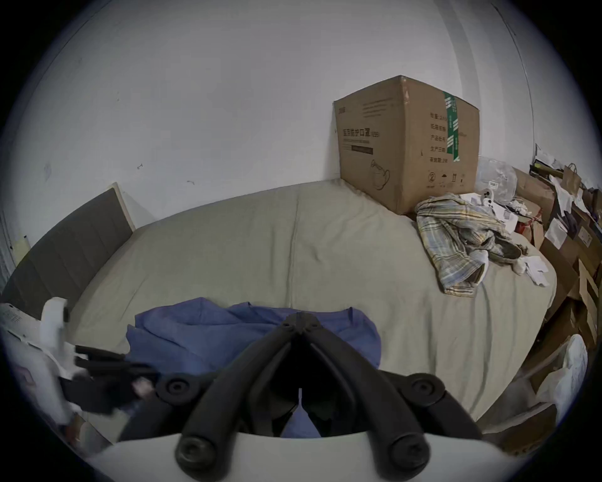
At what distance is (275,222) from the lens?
2.042 feet

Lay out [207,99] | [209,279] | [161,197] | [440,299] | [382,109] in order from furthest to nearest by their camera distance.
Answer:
[161,197] > [207,99] > [382,109] > [209,279] > [440,299]

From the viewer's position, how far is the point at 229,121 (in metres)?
0.787

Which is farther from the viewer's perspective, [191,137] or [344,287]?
[191,137]

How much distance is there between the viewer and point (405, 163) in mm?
491

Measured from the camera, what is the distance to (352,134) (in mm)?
772

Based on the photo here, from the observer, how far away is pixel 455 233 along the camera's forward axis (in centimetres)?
36.7

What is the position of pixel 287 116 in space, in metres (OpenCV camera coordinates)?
(-0.074, -0.699, 0.844)

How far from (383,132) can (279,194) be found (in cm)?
58.4

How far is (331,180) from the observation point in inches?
41.20

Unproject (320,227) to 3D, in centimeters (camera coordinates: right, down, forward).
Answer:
(6.3, -4.3, 55.8)

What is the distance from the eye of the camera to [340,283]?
354 mm

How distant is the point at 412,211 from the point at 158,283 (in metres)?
0.888

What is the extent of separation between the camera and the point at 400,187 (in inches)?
21.55

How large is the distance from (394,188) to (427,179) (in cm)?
14.0

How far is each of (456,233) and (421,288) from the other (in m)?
0.223

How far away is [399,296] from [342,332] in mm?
144

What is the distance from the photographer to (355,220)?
1.883ft

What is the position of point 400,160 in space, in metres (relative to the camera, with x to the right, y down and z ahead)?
(0.338, -0.275, 0.502)

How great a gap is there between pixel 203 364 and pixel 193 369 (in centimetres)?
2.1

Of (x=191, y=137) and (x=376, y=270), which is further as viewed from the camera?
(x=191, y=137)

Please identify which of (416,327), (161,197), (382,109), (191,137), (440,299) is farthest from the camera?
(161,197)

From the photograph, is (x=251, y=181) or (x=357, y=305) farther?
(x=251, y=181)
